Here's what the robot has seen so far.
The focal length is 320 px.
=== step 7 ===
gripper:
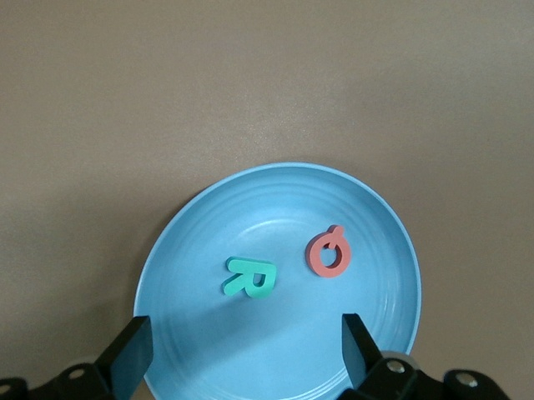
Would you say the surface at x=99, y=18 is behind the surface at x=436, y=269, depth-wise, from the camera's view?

No.

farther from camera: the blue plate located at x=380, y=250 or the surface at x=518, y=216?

The surface at x=518, y=216.

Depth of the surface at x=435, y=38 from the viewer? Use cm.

25.8 centimeters.

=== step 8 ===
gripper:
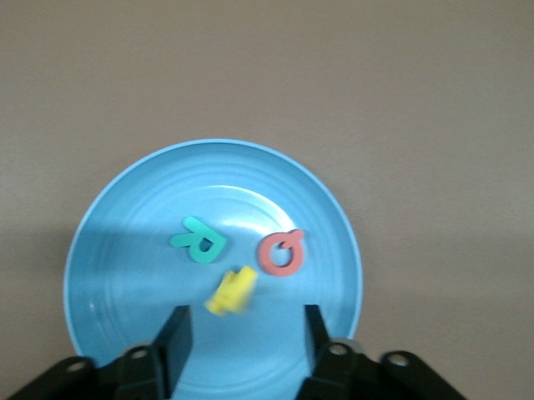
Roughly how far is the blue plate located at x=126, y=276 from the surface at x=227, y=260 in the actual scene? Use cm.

7.2 centimeters.

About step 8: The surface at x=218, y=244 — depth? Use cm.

23.1 centimeters.

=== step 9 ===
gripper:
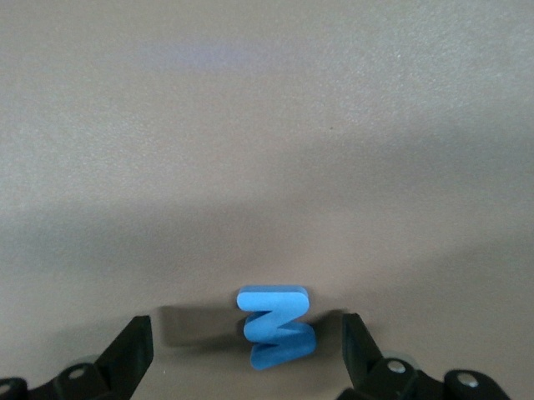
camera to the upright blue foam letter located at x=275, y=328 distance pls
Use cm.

14.5 centimeters.

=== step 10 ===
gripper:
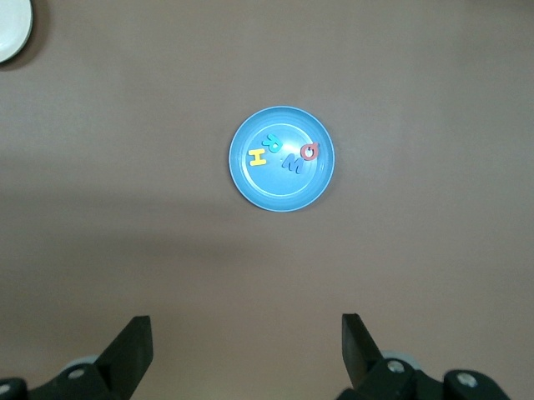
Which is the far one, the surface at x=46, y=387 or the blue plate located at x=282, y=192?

The blue plate located at x=282, y=192.

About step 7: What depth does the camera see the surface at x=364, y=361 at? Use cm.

11.4 centimeters.

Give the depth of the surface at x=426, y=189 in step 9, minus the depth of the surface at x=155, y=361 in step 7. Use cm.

-6.0 centimeters.

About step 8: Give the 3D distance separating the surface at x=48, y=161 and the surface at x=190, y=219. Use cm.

11.5 centimeters.

